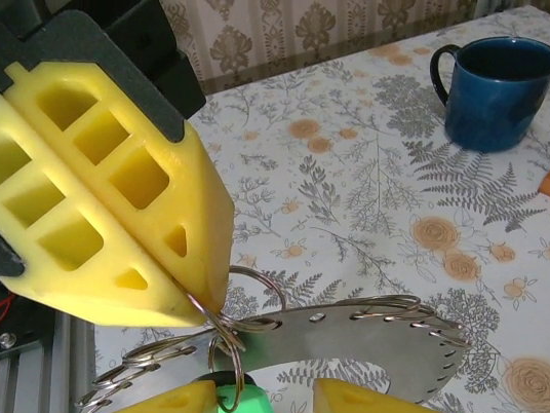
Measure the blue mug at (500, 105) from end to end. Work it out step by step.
Real size ≈ 11.4 cm
Endpoints: (491, 38), (507, 148)
Size in pixels = sqrt((507 - 491)^2 + (148 - 38)^2) = 111 px
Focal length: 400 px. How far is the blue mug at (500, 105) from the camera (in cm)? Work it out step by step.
Depth = focal length * real size / size in pixels = 400 * 11.4 / 111 = 41.1 cm
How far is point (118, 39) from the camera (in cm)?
12.3
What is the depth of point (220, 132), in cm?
52.2
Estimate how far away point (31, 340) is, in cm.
34.7
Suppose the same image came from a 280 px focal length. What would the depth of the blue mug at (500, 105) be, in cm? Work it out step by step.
Depth = focal length * real size / size in pixels = 280 * 11.4 / 111 = 28.8 cm
